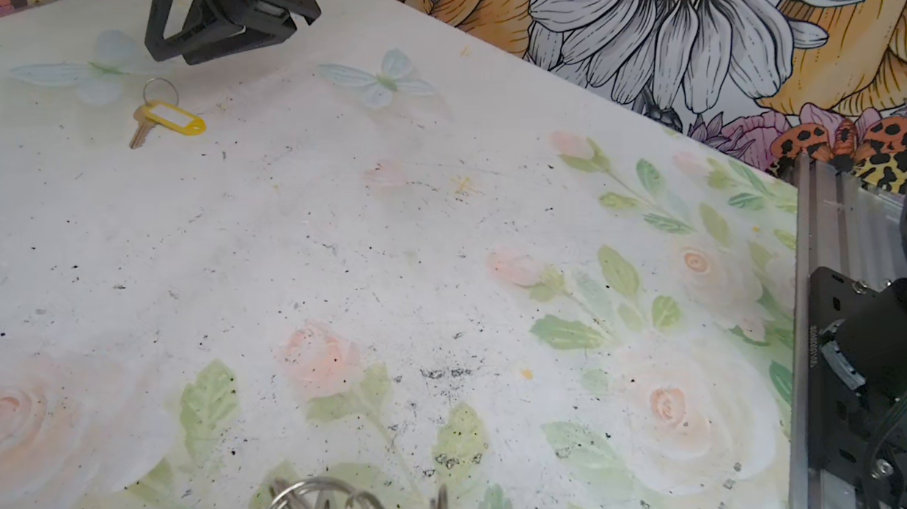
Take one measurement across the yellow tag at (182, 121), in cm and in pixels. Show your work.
Physical size: about 5.2 cm
Edges: (145, 106), (205, 130)
Apparent size = sqrt((205 - 145)^2 + (130 - 106)^2) = 65 px
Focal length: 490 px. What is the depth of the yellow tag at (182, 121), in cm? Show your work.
Depth = focal length * physical size / apparent size = 490 * 5.2 / 65 = 39.2 cm
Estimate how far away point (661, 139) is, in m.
0.532
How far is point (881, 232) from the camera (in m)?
0.506
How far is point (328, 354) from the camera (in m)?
0.296
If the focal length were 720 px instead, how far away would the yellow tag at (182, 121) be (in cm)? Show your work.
Depth = focal length * physical size / apparent size = 720 * 5.2 / 65 = 57.6 cm
